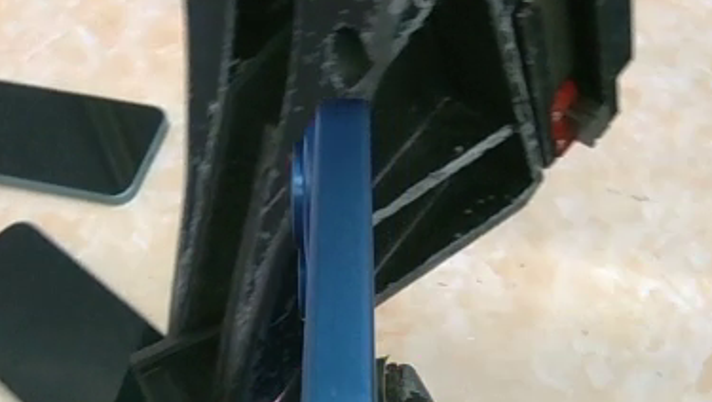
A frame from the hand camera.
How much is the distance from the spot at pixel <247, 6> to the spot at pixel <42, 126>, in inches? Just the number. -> 15.5
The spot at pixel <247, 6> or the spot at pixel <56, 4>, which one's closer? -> spot at pixel <247, 6>
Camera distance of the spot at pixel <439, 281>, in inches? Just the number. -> 16.7
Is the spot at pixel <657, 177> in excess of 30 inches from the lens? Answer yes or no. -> No
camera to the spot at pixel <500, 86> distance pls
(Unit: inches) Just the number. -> 5.8
